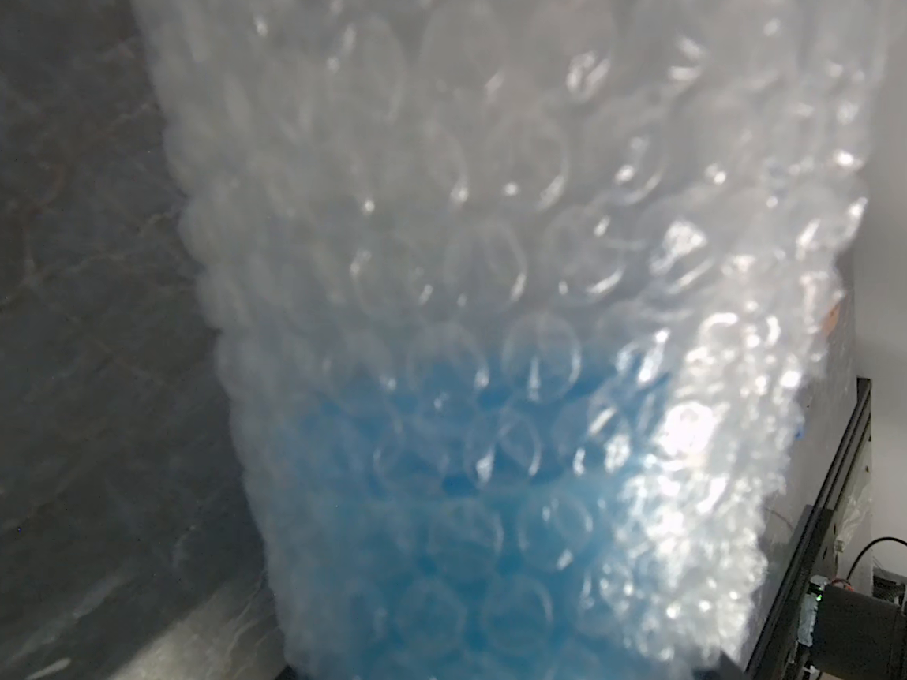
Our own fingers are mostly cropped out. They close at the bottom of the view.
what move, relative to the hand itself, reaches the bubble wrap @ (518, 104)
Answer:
Right: 0.00 metres / up: 0.09 metres / back: 0.01 metres
